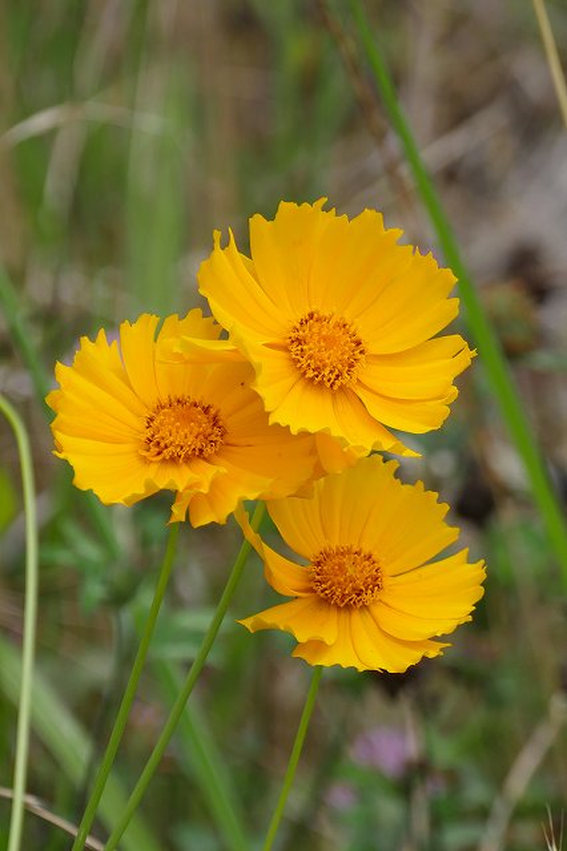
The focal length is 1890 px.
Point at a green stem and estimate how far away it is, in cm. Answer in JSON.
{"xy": [185, 689], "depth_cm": 32.9}
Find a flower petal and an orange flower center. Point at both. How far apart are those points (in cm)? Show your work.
Flower petal: pixel (298, 620), depth ≈ 35.6 cm
Orange flower center: pixel (183, 430), depth ≈ 34.9 cm
Gap in the image plane ≈ 4.2 cm
Depth gap = 35.6 − 34.9 = 0.7 cm
Distance = √(gap in the image plane² + depth gap²) = √(4.2² + 0.7²) = 4.3 cm
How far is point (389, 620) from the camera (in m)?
0.361
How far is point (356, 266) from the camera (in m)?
0.370
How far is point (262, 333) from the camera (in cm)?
36.6
